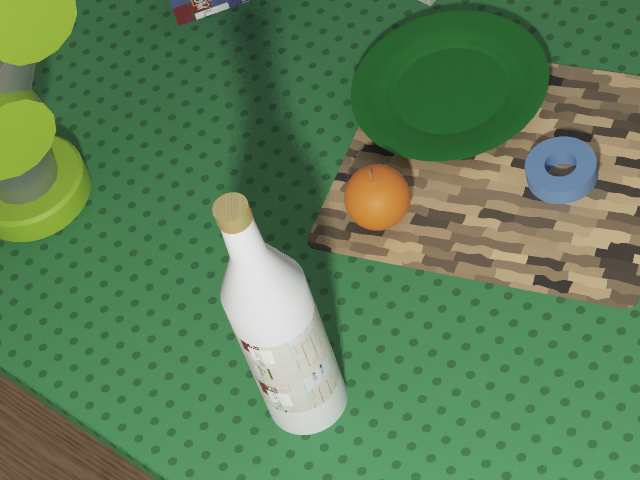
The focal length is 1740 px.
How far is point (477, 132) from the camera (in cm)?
179.0
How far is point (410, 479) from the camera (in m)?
1.574
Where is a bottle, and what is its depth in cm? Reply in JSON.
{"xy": [277, 325], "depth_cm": 148.6}
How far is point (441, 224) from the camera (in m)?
1.739
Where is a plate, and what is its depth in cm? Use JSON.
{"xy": [449, 85], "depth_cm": 184.2}
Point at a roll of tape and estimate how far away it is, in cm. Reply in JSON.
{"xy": [564, 184], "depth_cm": 171.3}
